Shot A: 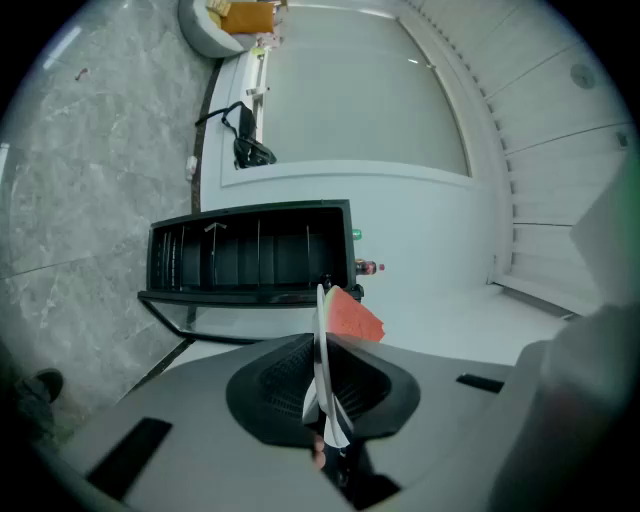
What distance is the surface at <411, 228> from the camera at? approx. 37.9 inches
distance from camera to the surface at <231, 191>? approx. 36.0 inches
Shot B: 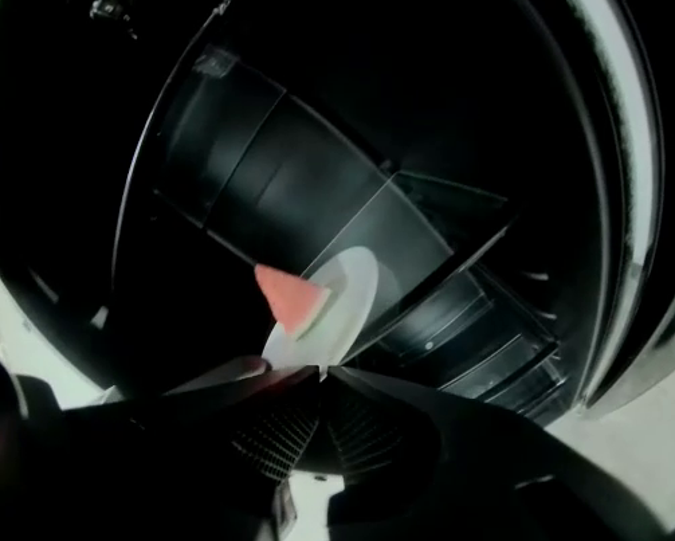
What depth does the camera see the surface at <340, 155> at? approx. 11.4 inches
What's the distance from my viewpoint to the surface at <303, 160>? approx. 11.5 inches
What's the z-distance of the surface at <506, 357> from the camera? approx. 14.6 inches
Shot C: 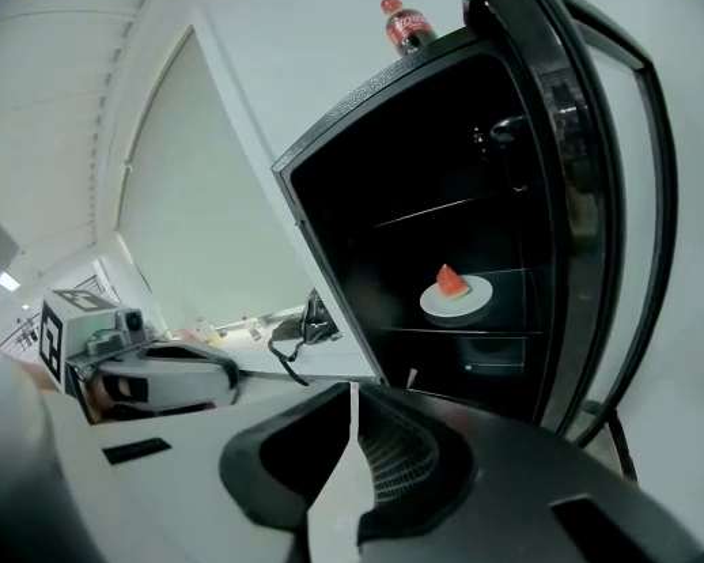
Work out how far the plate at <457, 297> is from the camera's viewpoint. approx. 16.3 inches
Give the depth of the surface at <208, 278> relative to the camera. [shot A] approx. 31.0 inches
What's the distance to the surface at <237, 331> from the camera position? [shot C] approx. 68.0 inches
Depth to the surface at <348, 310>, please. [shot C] approx. 16.3 inches
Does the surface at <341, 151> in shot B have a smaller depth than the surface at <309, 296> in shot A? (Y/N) Y
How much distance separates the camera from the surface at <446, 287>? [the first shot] approx. 38.5 inches
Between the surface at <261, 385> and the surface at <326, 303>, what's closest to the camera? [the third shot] the surface at <326, 303>
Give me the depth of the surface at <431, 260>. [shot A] approx. 38.3 inches
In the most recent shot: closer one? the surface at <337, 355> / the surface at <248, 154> the surface at <248, 154>
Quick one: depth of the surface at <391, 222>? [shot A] approx. 37.6 inches
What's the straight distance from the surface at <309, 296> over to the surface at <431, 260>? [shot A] approx. 39.0 inches
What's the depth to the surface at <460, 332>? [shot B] approx. 18.0 inches
